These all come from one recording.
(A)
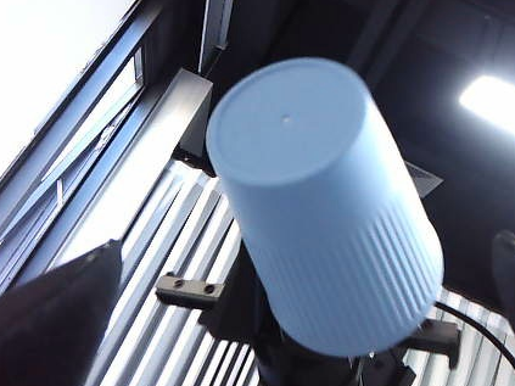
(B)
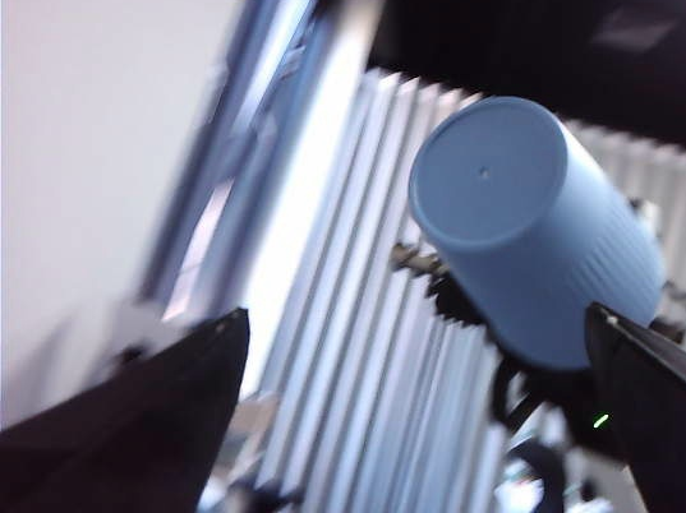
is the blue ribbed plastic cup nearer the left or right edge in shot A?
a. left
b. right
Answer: b
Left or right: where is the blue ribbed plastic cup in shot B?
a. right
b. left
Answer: a
